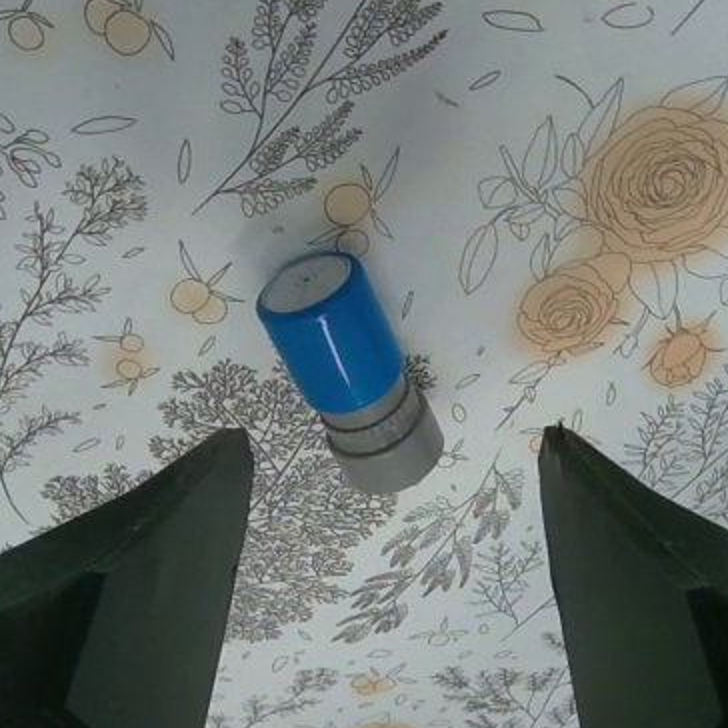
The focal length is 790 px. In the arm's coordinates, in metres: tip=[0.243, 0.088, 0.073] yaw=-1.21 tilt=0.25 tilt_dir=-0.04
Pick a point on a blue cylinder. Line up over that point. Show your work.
Blue cylinder: pixel (323, 317)
Spot straight below the gripper: (377, 310)
Gap right in the picture ≈ -0.013 m
Gap up in the picture ≈ 0.003 m
Picture right, in the arm's axes = (cos(yaw), sin(yaw)) = (cos(-1.21), sin(-1.21)) = (0.353, -0.936)
Picture up, in the arm's axes = (-sin(yaw), cos(yaw)) = (0.936, 0.353)
Move = gap right × picture right + gap up × picture up = -0.013 × (0.353, -0.936) + 0.003 × (0.936, 0.353) = (-0.002, 0.013) m
Goal = tip + move = (0.243, 0.088) + (-0.002, 0.013) = (0.241, 0.101) m
Distance to move = √((-0.002)² + 0.013²) = 0.013 m
Lined up to begin with (within 0.02 m)? 0.013 < 0.02, so yes
